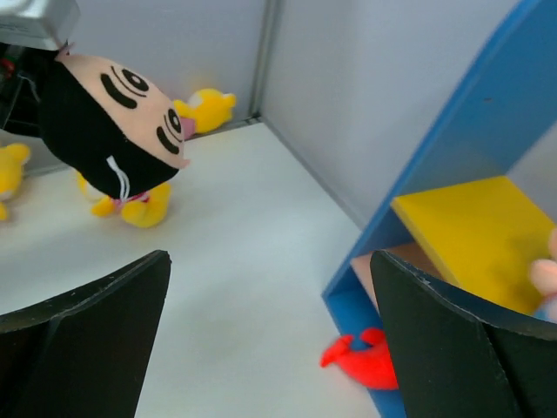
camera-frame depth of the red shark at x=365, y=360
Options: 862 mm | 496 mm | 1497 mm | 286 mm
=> 496 mm
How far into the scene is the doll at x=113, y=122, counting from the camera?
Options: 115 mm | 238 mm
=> 238 mm
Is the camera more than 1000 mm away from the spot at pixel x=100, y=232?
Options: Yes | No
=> No
